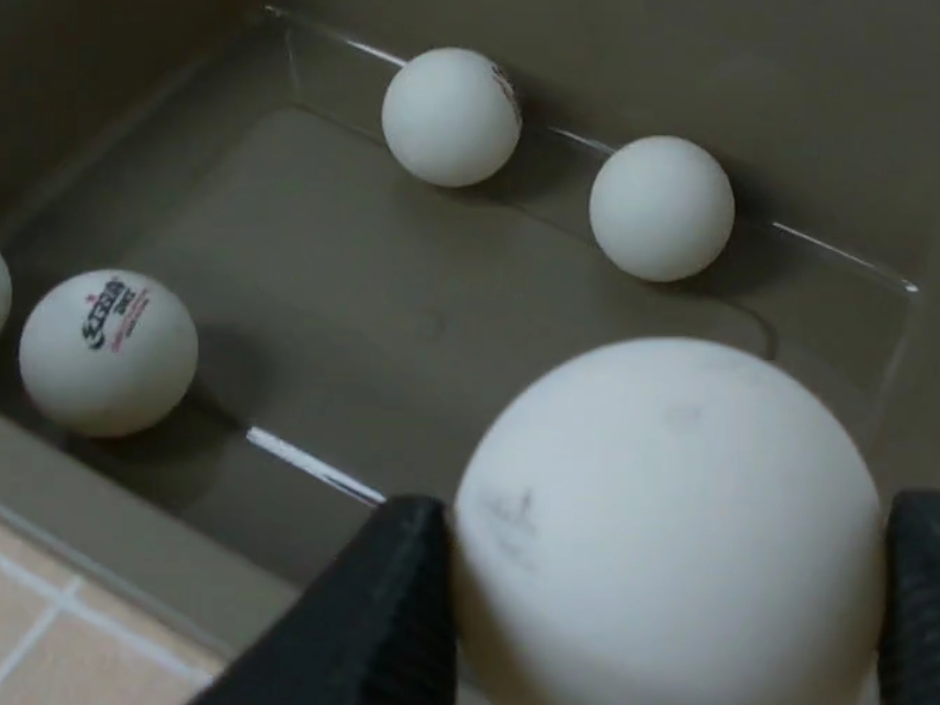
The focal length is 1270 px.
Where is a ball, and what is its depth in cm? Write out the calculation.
Pixel: (667, 512)
Opposite edges: (455, 540), (880, 540)
Span in pixels = 880 − 455 = 425 px
Real span ≈ 3.7 cm
Distance = focal length × real span / span in pixels = 1270 × 3.7 / 425 = 11.1 cm
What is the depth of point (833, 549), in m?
0.106
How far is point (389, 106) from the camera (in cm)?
35.8
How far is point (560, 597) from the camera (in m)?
0.101
